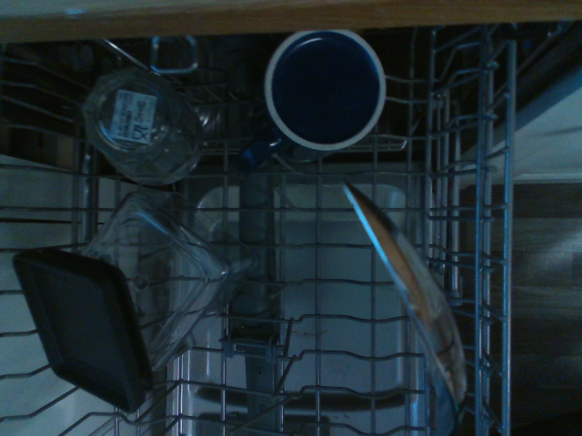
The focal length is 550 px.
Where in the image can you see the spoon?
(422, 289)

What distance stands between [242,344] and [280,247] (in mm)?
95

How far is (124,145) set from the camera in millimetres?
390

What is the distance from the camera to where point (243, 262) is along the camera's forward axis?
47.7 cm

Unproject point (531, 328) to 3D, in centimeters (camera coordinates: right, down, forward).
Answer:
(51.3, 24.9, 119.4)

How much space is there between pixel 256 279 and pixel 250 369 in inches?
3.42

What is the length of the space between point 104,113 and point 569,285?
1.098 m

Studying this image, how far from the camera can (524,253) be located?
1.193 metres

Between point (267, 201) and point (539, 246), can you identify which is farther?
point (539, 246)

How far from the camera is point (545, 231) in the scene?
1.187 meters

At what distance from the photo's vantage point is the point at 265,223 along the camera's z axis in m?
0.480

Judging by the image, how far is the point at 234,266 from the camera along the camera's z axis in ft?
1.534

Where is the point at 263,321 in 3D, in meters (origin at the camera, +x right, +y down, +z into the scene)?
(-0.025, 0.094, 0.476)

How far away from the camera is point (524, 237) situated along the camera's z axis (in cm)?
119.2

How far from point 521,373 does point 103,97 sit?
3.639 feet

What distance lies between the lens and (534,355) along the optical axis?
1194 millimetres
